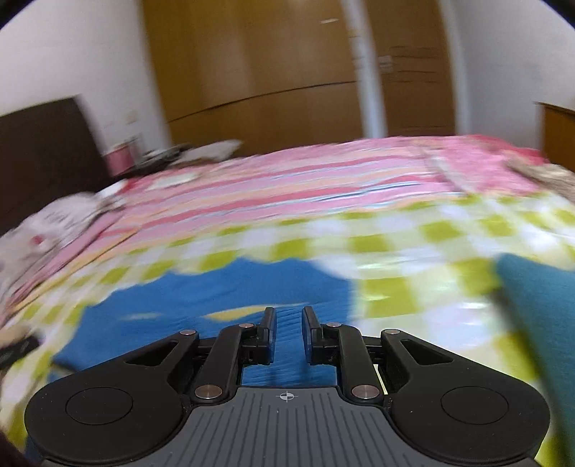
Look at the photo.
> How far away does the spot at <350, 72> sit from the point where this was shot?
1.674m.
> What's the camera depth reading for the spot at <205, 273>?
0.341m.
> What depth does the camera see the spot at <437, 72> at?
1.938m.
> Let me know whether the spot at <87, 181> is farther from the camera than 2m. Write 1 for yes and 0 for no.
0
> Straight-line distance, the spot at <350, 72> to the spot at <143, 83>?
1.645m.
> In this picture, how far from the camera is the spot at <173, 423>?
0.043m.
